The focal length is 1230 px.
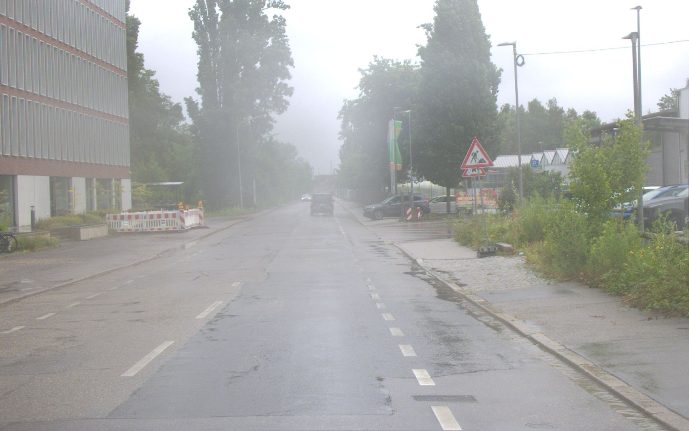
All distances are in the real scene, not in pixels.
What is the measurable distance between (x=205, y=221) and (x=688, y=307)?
5460cm

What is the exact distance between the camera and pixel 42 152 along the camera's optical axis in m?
64.2

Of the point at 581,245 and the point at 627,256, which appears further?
the point at 581,245

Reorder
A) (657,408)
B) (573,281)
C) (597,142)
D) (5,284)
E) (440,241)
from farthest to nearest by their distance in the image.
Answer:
1. (440,241)
2. (5,284)
3. (597,142)
4. (573,281)
5. (657,408)

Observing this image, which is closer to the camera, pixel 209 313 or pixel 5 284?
pixel 209 313

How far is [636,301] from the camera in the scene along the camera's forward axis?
15.3 metres

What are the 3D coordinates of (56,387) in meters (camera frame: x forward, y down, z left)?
(10.86, 1.54, 2.52)

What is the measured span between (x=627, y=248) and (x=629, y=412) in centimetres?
1011

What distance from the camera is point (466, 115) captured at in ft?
235

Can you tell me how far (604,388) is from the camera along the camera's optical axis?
10.5 metres

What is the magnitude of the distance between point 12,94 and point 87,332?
4527 cm

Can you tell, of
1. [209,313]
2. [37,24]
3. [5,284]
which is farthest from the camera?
[37,24]

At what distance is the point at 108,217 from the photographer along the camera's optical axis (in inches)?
2644

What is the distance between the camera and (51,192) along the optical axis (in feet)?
215

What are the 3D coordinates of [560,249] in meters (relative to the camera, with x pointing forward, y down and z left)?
(25.81, 0.80, -4.58)

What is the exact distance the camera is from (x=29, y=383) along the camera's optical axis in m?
11.3

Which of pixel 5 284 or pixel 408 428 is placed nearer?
pixel 408 428

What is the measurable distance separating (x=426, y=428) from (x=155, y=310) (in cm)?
1145

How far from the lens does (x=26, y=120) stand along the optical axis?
61.5 m

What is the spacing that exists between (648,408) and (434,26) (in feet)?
215

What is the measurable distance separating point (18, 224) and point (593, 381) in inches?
1684

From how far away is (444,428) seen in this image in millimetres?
8540

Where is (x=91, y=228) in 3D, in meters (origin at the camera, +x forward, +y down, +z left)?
(56.39, 0.78, 11.49)
